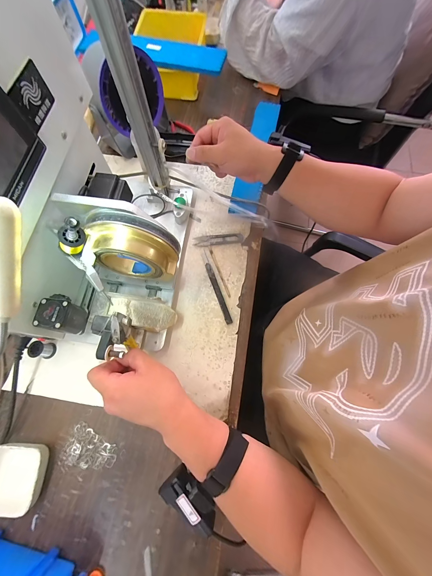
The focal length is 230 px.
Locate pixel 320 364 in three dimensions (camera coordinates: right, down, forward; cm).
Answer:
(14.2, 10.4, 31.5)

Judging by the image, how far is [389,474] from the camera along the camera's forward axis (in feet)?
0.594

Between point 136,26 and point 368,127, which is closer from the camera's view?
point 136,26

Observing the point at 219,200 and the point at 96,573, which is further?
the point at 219,200

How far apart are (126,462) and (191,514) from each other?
137 mm

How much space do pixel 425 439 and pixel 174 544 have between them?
377 millimetres

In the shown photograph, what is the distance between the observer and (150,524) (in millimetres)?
340

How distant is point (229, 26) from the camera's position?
1.796 ft

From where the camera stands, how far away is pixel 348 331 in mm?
295

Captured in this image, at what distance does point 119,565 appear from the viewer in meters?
0.325

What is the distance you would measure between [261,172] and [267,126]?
0.315m

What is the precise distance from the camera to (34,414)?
38.4cm

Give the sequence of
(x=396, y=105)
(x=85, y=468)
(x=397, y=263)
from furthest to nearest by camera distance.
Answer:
(x=396, y=105)
(x=85, y=468)
(x=397, y=263)

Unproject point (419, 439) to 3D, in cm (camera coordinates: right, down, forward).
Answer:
(14.8, 11.0, 16.8)

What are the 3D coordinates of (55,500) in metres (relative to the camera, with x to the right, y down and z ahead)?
(-0.244, 0.322, 0.350)

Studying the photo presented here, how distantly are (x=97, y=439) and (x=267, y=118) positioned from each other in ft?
2.563

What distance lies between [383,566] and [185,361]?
30.7 centimetres

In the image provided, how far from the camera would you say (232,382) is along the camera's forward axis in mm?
398

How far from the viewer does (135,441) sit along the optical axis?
369mm

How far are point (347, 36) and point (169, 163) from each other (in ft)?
1.708

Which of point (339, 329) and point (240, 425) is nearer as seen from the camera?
point (339, 329)

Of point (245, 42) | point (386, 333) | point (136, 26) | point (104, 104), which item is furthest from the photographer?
point (136, 26)

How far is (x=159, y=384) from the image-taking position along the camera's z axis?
0.299 metres
